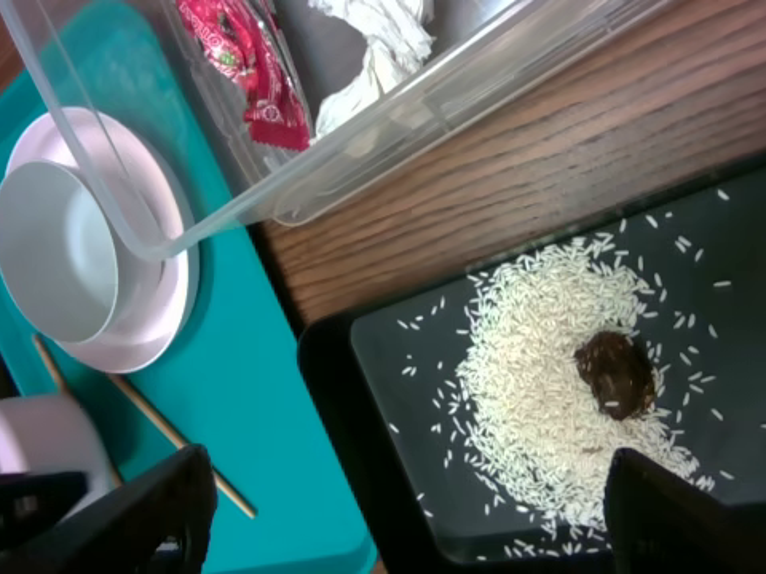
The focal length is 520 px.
### What is the fingertip distance to the rice at (548,440) in m? Just the number.
0.20

### For alignment with the teal tray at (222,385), would you move the gripper left or right?
left

### Robot, how far forward along the gripper's pointing direction is the teal tray from your fingertips in m? Just the number.
0.23

